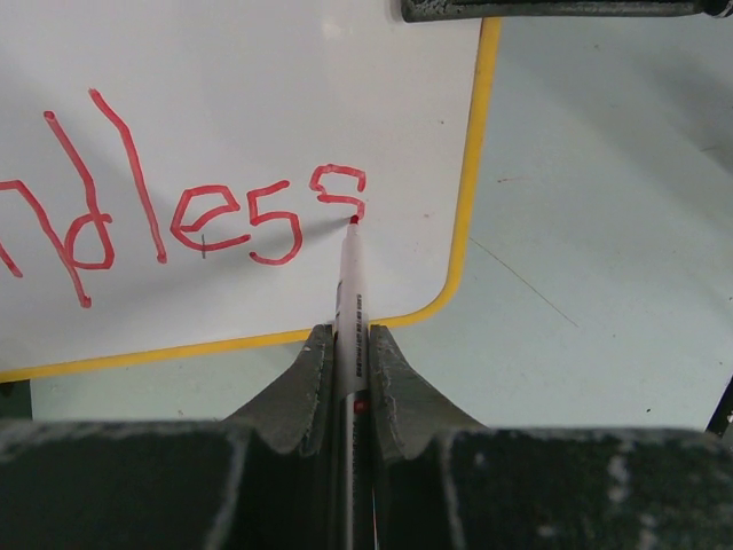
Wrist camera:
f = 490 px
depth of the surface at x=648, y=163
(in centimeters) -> 29 centimeters
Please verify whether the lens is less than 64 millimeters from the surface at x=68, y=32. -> no
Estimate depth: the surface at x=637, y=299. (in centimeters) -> 28 centimeters
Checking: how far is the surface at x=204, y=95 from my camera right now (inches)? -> 6 inches
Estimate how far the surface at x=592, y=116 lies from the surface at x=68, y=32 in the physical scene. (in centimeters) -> 27 centimeters
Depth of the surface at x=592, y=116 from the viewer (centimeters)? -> 29 centimeters
